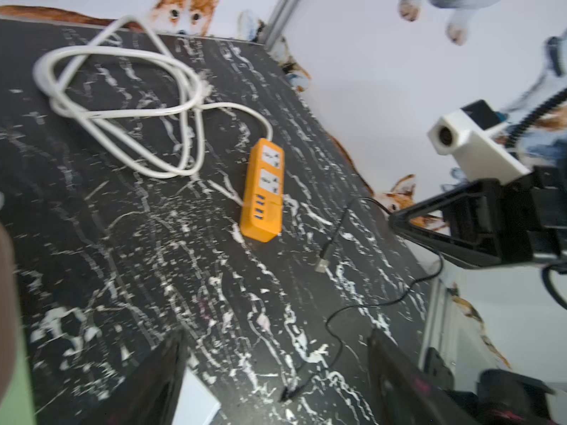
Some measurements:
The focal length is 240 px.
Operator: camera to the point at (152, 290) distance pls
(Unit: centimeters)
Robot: 24.3 cm
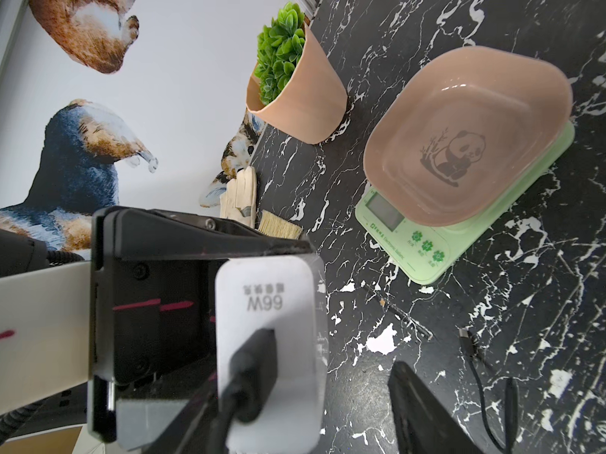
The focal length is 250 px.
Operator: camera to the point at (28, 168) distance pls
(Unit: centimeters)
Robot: 46.6 cm
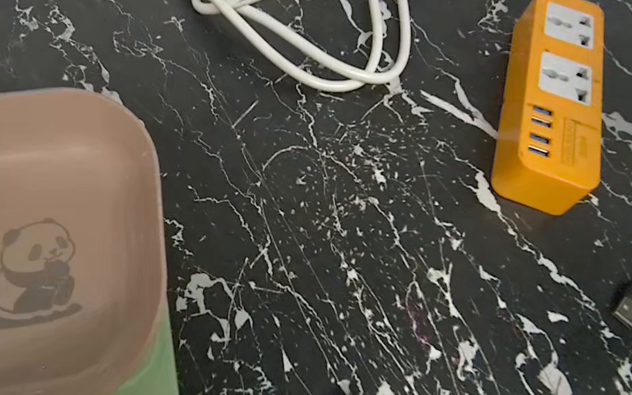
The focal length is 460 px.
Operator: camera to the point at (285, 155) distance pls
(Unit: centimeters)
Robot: 30.6 cm
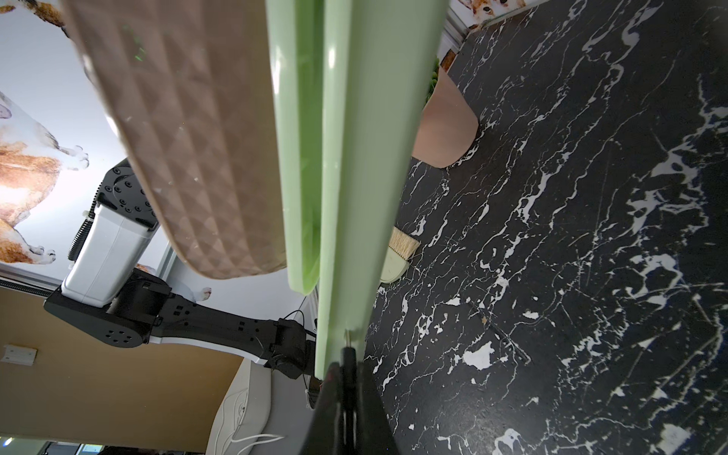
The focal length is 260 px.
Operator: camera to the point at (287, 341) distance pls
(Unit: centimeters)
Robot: 49.1 cm
